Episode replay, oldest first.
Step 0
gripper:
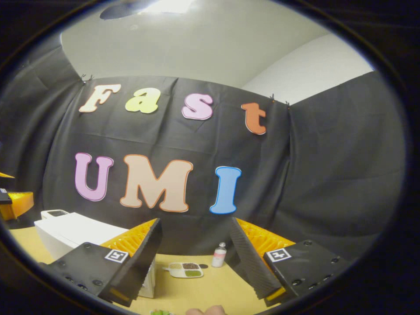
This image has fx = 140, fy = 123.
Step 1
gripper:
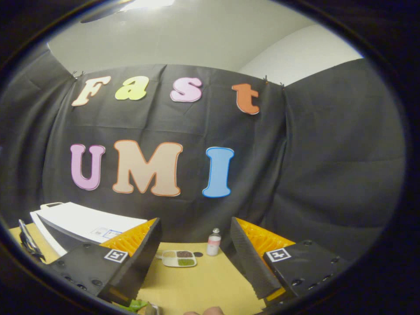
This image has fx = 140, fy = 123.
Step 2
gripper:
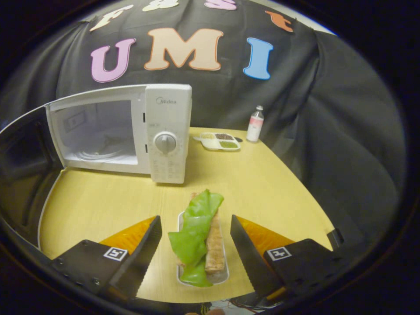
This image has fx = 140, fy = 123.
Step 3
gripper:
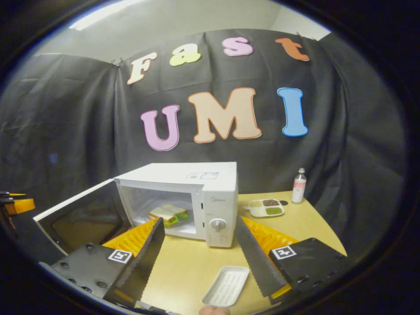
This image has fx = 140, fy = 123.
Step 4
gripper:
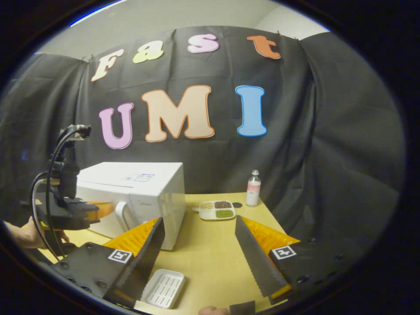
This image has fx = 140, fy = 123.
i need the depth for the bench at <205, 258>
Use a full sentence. The camera is separated from the bench at <205, 258> by 31.1 centimetres.
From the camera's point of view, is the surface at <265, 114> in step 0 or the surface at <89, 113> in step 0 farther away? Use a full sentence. Of the surface at <89, 113> in step 0 and the surface at <265, 114> in step 0, the one farther from the camera is the surface at <265, 114> in step 0.
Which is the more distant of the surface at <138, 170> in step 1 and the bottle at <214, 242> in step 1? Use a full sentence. Comparing the surface at <138, 170> in step 1 with the bottle at <214, 242> in step 1, the object at greater depth is the surface at <138, 170> in step 1.
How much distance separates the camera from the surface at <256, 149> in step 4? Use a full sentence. Relative to the camera, the surface at <256, 149> in step 4 sits at a depth of 70.0 centimetres.
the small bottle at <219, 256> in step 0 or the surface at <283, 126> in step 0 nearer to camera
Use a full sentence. Looking at the small bottle at <219, 256> in step 0 and the surface at <283, 126> in step 0, what sits nearer the lens is the small bottle at <219, 256> in step 0.
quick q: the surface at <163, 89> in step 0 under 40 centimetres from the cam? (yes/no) No.
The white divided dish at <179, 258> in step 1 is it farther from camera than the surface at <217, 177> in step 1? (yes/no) No.
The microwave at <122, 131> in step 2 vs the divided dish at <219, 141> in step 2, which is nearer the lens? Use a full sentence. Looking at the microwave at <122, 131> in step 2 and the divided dish at <219, 141> in step 2, what sits nearer the lens is the microwave.
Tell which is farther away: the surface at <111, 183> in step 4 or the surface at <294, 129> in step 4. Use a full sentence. Of the two, the surface at <111, 183> in step 4 and the surface at <294, 129> in step 4, the farther is the surface at <294, 129> in step 4.
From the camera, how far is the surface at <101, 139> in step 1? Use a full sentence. In camera coordinates, the surface at <101, 139> in step 1 has a depth of 60.0 centimetres.
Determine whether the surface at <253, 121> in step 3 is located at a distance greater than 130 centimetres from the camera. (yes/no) No.
